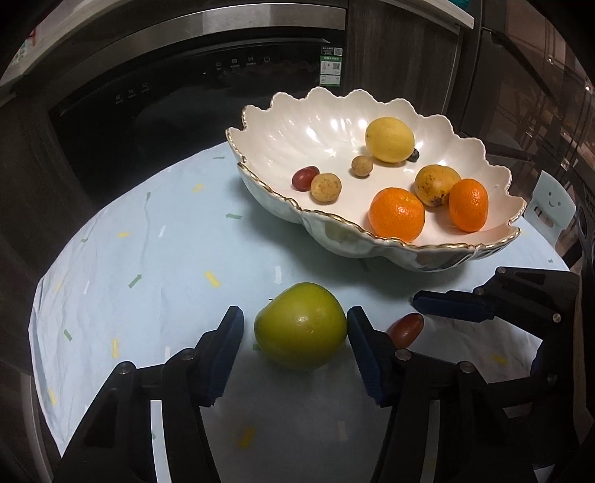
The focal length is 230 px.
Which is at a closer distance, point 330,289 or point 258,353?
point 258,353

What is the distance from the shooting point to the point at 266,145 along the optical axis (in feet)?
0.67

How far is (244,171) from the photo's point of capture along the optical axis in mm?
121

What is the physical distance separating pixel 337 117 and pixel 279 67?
0.17 metres

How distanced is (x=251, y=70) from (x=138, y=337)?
16.38 inches

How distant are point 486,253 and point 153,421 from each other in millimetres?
237

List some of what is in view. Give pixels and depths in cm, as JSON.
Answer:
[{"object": "table", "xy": [149, 260], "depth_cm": 16.7}, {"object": "green fruit", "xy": [300, 326], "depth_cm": 9.8}]

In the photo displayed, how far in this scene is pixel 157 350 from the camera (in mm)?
123

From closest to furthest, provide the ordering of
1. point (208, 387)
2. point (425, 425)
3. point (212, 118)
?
point (425, 425) < point (208, 387) < point (212, 118)

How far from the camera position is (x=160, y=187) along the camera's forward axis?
227mm

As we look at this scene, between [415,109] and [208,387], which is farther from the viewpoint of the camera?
[415,109]

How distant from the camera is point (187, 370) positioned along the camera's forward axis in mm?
68

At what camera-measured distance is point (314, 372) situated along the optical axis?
0.12 meters

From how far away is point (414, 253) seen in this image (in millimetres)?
104

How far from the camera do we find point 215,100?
0.33m

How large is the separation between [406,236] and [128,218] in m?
0.27

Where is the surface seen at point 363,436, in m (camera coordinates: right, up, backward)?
(0.040, -0.107, -0.096)

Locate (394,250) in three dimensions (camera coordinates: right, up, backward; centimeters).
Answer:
(5.1, 0.1, -10.8)
